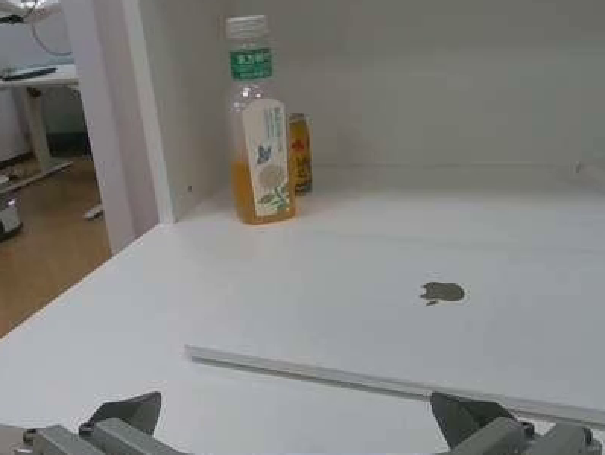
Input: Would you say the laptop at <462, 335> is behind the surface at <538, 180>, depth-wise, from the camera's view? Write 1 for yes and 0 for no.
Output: 0
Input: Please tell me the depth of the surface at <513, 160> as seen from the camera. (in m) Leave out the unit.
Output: 0.773
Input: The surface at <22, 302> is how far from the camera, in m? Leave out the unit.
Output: 2.263
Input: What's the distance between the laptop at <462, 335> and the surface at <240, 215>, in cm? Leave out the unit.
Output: 32.4
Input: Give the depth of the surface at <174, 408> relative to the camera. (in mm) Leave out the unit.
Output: 337
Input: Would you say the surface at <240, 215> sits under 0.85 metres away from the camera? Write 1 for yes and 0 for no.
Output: 1
